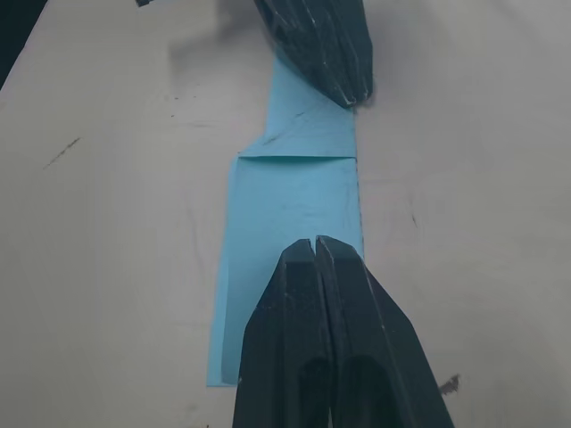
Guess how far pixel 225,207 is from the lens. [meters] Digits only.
0.115
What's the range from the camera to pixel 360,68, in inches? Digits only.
4.9
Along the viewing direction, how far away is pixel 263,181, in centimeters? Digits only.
11.8
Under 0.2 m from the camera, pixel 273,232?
Yep.
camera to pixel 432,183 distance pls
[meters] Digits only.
0.114
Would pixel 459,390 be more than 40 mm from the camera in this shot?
Yep.
